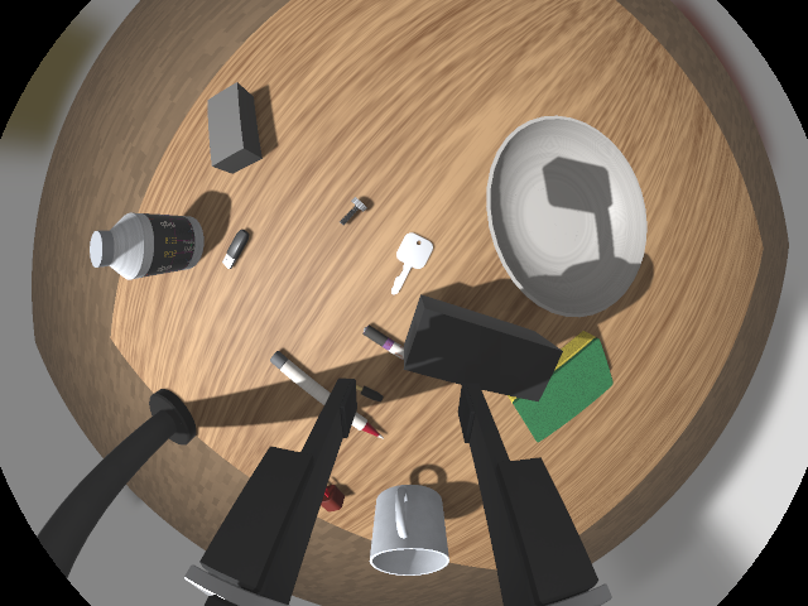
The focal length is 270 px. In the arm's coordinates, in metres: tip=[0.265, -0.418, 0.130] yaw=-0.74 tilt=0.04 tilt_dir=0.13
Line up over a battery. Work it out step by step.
Battery: at (384, 341)
Where the gripper would land: (407, 364)
Gap right in the image ≈ -0.020 m
Gap up in the image ≈ 0.001 m
Image right, in the arm's axes = (cos(yaw), sin(yaw)) = (cos(-0.74), sin(-0.74)) = (0.738, -0.674)
Image up, in the arm's axes = (-sin(yaw), cos(yaw)) = (0.674, 0.738)
Move = gap right × image right + gap up × image up = -0.020 × (0.738, -0.674) + 0.001 × (0.674, 0.738) = (-0.014, 0.014) m
Target = tip + move = (0.265, -0.418) + (-0.014, 0.014) = (0.251, -0.404) m
Length of the move = √((-0.014)² + 0.014²) = 0.01980 m
Already lined up (within 0.02 m)? 0.01980 < 0.02, so yes
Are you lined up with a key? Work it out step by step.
Key: at (412, 256)
Where the gripper would land: (407, 364)
Gap right in the image ≈ 0.002 m
Gap up in the image ≈ 0.075 m
Image right, in the arm's axes = (cos(yaw), sin(yaw)) = (cos(-0.74), sin(-0.74)) = (0.738, -0.674)
Image up, in the arm's axes = (-sin(yaw), cos(yaw)) = (0.674, 0.738)
Move = gap right × image right + gap up × image up = 0.002 × (0.738, -0.674) + 0.075 × (0.674, 0.738) = (0.052, 0.054) m
Target = tip + move = (0.265, -0.418) + (0.052, 0.054) = (0.317, -0.364) m
Length of the move = √(0.052² + 0.054²) = 0.075 m
Lined up (within 0.02 m)? 0.075 ≥ 0.02, so no
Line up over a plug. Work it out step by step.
Plug: at (370, 393)
Where the gripper would land: (407, 364)
Gap right in the image ≈ -0.033 m
Gap up in the image ≈ -0.054 m
Image right, in the arm's axes = (cos(yaw), sin(yaw)) = (cos(-0.74), sin(-0.74)) = (0.738, -0.674)
Image up, in the arm's axes = (-sin(yaw), cos(yaw)) = (0.674, 0.738)
Move = gap right × image right + gap up × image up = -0.033 × (0.738, -0.674) + (-0.054) × (0.674, 0.738) = (-0.061, -0.018) m
Target = tip + move = (0.265, -0.418) + (-0.061, -0.018) = (0.204, -0.436) m
Length of the move = √((-0.061)² + (-0.018)²) = 0.064 m
Already lined up (within 0.02 m)? 0.064 ≥ 0.02, so no
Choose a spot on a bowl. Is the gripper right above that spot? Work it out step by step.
Bowl: at (566, 216)
Where the gripper would land: (407, 364)
Gap right in the image ≈ 0.150 m
Gap up in the image ≈ 0.125 m
Image right, in the arm's axes = (cos(yaw), sin(yaw)) = (cos(-0.74), sin(-0.74)) = (0.738, -0.674)
Image up, in the arm's axes = (-sin(yaw), cos(yaw)) = (0.674, 0.738)
Move = gap right × image right + gap up × image up = 0.150 × (0.738, -0.674) + 0.125 × (0.674, 0.738) = (0.195, -0.009) m
Target = tip + move = (0.265, -0.418) + (0.195, -0.009) = (0.460, -0.427) m
Length of the move = √(0.195² + (-0.009)²) = 0.195 m
Lined up (within 0.02 m)? 0.195 ≥ 0.02, so no
